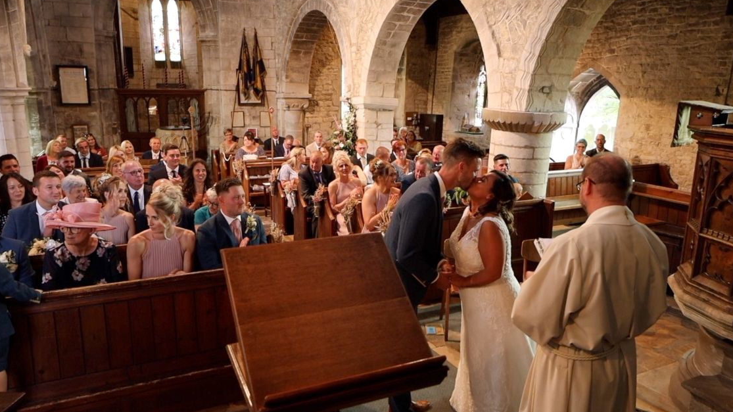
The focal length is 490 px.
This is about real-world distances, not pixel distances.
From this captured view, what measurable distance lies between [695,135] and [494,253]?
5.67 ft

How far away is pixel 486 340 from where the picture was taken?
3.13m

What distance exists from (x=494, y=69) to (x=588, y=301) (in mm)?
5223

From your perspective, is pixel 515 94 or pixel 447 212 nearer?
pixel 447 212

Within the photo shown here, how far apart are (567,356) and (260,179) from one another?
8356 mm

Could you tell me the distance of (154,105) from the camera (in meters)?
19.5

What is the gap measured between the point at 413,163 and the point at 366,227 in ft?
11.9

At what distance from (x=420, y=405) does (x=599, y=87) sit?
13.0 metres

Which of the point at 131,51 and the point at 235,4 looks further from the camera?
the point at 131,51

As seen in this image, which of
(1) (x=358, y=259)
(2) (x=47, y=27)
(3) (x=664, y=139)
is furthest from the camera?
(2) (x=47, y=27)

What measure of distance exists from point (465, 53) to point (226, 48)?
24.5 feet

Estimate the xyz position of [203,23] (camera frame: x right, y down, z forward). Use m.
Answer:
(-4.85, -5.42, 14.67)

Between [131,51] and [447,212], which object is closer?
[447,212]

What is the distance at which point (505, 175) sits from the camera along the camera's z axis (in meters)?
3.15

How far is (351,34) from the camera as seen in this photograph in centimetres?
1075

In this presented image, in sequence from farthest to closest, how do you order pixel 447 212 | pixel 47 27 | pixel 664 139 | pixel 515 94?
pixel 47 27 > pixel 664 139 > pixel 515 94 > pixel 447 212

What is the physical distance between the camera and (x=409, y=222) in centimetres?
298

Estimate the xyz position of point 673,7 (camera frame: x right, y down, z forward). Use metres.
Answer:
(6.26, -4.05, 10.00)

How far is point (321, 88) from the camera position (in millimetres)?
16073

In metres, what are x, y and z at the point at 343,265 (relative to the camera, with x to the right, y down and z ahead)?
(-0.09, 0.24, 2.05)

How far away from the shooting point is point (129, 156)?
821 centimetres

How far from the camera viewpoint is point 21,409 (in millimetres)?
3058

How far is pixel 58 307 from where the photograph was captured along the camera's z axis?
10.0 feet
